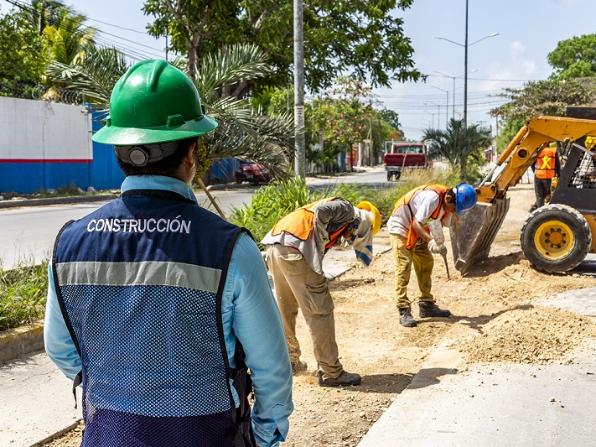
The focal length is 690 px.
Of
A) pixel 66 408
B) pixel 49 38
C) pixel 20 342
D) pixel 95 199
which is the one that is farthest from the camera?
pixel 49 38

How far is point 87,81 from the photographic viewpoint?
884 centimetres

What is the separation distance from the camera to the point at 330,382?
5.49 meters

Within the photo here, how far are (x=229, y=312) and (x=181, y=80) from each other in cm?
70

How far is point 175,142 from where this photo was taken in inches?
77.2

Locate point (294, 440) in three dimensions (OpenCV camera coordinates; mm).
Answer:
(-22, 1391, 4402)

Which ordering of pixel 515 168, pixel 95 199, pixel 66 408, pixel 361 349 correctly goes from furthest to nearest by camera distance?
1. pixel 95 199
2. pixel 515 168
3. pixel 361 349
4. pixel 66 408

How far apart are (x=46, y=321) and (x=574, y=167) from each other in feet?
30.2

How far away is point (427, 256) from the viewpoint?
25.4 ft

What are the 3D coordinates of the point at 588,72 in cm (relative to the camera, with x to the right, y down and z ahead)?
(2872, -1490, 6825)

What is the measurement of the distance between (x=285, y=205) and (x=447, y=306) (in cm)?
400

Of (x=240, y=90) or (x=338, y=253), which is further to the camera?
(x=240, y=90)

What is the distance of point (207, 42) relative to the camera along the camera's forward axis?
24.0 m

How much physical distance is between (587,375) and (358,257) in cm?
200

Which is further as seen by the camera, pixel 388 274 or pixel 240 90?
pixel 240 90

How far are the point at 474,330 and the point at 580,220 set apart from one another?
3.56 meters

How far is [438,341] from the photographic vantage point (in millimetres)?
6843

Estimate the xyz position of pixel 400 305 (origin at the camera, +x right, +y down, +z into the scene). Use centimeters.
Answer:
(111, 90, 751)

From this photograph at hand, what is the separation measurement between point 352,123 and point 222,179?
23.4m

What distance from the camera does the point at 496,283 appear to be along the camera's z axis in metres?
9.17

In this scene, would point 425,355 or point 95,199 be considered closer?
point 425,355

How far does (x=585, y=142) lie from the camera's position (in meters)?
9.83

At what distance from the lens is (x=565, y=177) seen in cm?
999
